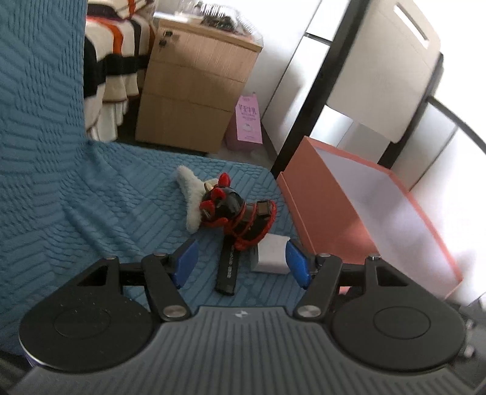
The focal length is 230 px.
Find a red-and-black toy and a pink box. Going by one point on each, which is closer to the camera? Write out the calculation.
Red-and-black toy: pixel (245, 221), depth ≈ 29.1 cm
Pink box: pixel (243, 131), depth ≈ 128.1 cm
Compare the depths: 29.1 < 128.1
Closer: red-and-black toy
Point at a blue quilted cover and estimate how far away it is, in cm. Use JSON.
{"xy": [78, 200], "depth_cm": 27.2}
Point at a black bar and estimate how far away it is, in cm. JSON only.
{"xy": [321, 89], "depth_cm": 39.0}
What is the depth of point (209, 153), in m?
1.216
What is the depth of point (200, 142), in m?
1.120
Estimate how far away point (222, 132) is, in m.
1.110
